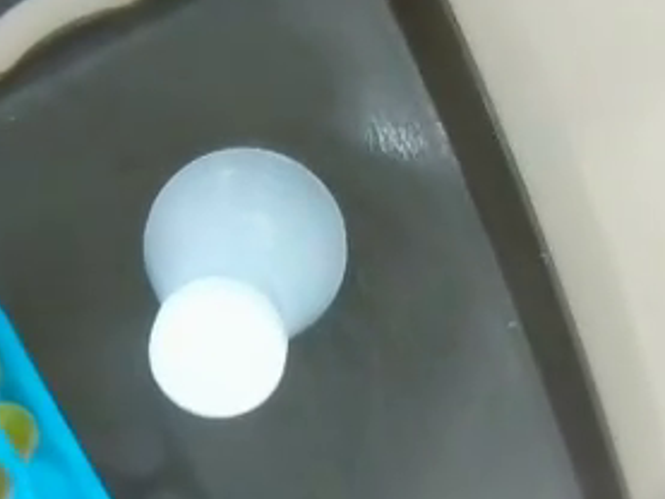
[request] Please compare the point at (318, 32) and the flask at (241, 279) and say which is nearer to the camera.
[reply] flask at (241, 279)
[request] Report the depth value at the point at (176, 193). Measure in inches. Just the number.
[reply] 12.7
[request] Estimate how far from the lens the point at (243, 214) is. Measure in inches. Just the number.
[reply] 11.6
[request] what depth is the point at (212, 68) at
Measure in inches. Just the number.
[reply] 13.9
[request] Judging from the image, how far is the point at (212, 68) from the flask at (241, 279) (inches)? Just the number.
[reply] 5.1
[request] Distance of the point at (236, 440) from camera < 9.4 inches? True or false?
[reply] False.
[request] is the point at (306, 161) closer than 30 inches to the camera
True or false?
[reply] True.
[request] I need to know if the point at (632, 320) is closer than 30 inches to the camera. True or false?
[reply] True.
